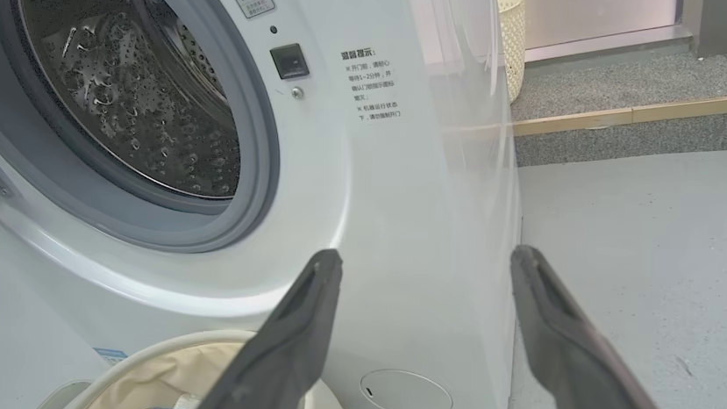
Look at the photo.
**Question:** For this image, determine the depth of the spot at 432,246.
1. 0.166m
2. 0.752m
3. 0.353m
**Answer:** 3

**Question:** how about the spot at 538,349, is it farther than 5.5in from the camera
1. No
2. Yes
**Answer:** 1

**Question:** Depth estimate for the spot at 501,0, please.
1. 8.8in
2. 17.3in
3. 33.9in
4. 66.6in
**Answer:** 3

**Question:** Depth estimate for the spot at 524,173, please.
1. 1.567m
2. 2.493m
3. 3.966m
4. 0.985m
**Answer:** 4

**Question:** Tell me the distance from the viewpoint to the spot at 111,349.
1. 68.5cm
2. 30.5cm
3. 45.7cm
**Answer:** 1

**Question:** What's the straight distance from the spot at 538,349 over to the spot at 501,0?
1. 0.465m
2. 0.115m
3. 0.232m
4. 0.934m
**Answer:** 4

